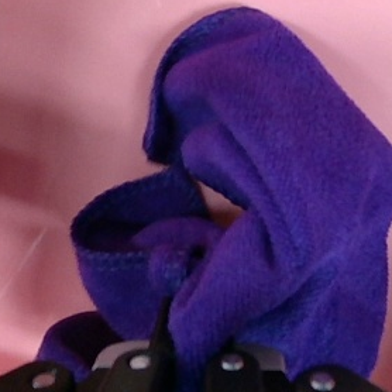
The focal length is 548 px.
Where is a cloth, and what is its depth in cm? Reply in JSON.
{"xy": [279, 178], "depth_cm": 12.9}
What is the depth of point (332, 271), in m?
0.138
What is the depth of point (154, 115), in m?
0.180
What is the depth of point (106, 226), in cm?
18.6
